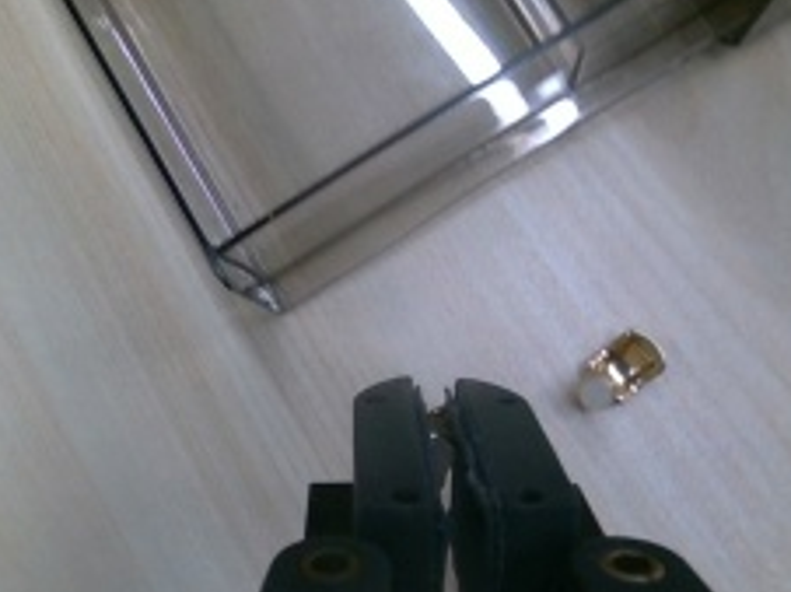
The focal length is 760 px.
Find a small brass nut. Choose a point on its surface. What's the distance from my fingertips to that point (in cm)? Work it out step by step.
Where the fingertips would meet: at (426, 439), depth ≈ 11.2 cm
Small brass nut: at (628, 366), depth ≈ 13.2 cm
Forward = object depth - fingertip depth = 13.2 - 11.2 = 2.0 cm
Right of the fingertips ≈ 3.7 cm
Down from the fingertips ≈ -1.2 cm
Straight-line distance = √(forward² + right² + down²) = √(2.0² + 3.7² + (-1.2)²) = 4.4 cm
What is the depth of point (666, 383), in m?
0.135
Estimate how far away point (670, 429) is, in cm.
13.5
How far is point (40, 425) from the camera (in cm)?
14.7
